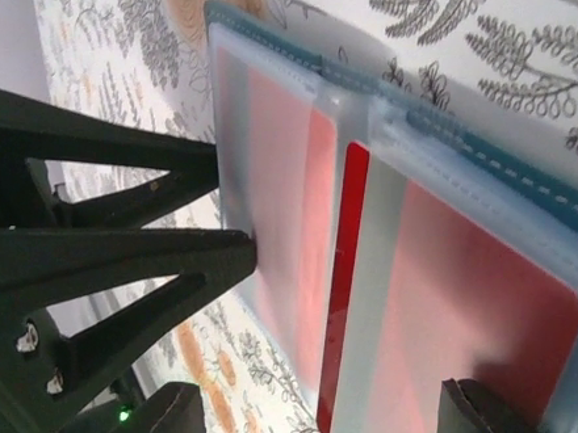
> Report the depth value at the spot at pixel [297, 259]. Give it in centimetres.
14.4 centimetres.
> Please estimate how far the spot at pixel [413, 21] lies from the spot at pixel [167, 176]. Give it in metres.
0.117 metres.
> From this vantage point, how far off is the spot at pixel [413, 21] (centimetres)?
10.1 centimetres.
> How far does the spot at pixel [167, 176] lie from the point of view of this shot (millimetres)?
196 millimetres.
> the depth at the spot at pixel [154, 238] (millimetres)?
151 millimetres.
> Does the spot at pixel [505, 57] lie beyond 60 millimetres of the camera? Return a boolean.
True
